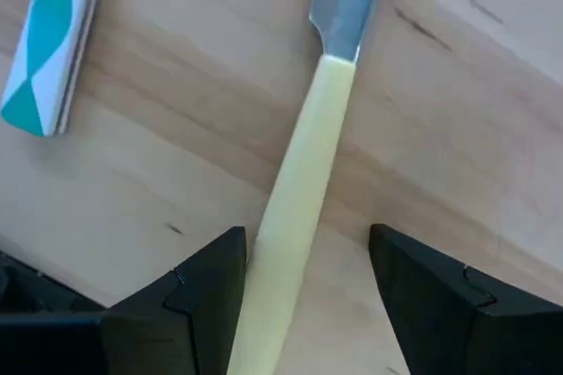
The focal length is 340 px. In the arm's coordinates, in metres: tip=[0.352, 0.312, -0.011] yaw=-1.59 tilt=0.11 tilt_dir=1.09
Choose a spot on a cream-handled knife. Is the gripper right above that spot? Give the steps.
Cream-handled knife: pixel (301, 198)
Where the gripper would land: (316, 242)
Gap right in the picture ~ -0.004 m
Gap up in the picture ~ 0.019 m
Picture right, in the arm's axes = (cos(yaw), sin(yaw)) = (cos(-1.59), sin(-1.59)) = (-0.019, -1.000)
Picture up, in the arm's axes = (-sin(yaw), cos(yaw)) = (1.000, -0.019)
Move = gap right * picture right + gap up * picture up = -0.004 * (-0.019, -1.000) + 0.019 * (1.000, -0.019) = (0.019, 0.004) m
Goal = tip + move = (0.352, 0.312) + (0.019, 0.004) = (0.371, 0.316) m
Length of the move = sqrt(0.019**2 + 0.004**2) = 0.019 m
Lined up (within 0.02 m)? 0.019 < 0.02, so yes
